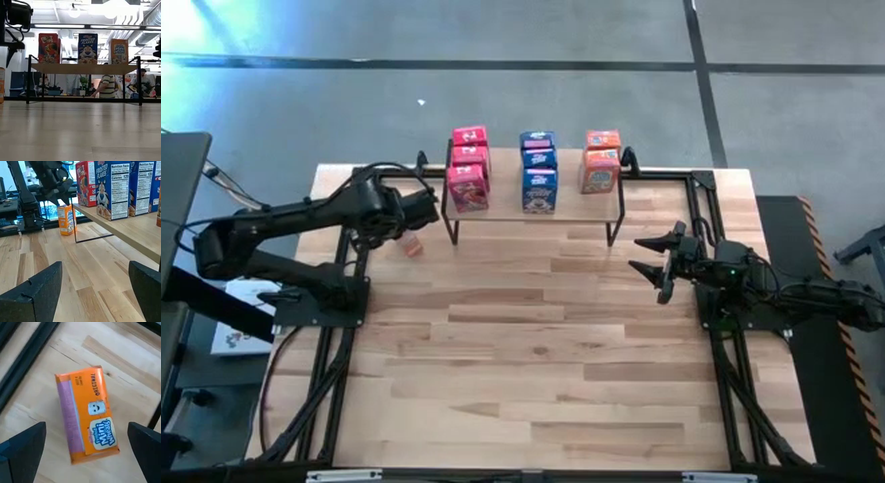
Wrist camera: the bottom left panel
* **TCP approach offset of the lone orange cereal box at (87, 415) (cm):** 0.5
